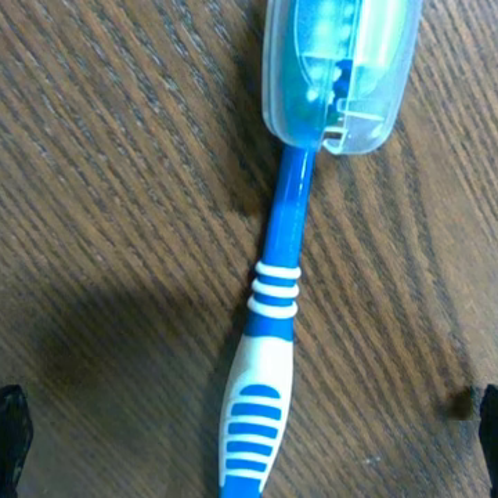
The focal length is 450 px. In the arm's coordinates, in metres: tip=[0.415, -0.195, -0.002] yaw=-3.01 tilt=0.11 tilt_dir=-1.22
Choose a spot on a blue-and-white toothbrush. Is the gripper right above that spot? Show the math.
Blue-and-white toothbrush: at (339, 42)
Where the gripper would land: (244, 412)
Offset right in the image: about 0.014 m
Offset up in the image: about 0.071 m
Image right, in the arm's axes = (cos(yaw), sin(yaw)) = (cos(-3.01), sin(-3.01)) = (-0.991, -0.131)
Image up, in the arm's axes = (-sin(yaw), cos(yaw)) = (0.131, -0.991)
Move = offset right * image right + offset up * image up = 0.014 * (-0.991, -0.131) + 0.071 * (0.131, -0.991) = (-0.005, -0.072) m
Target = tip + move = (0.415, -0.195) + (-0.005, -0.072) = (0.410, -0.267) m
Distance to move = sqrt((-0.005)^2 + (-0.072)^2) = 0.072 m
Lined up (within 0.02 m)? 0.072 >= 0.02, so no
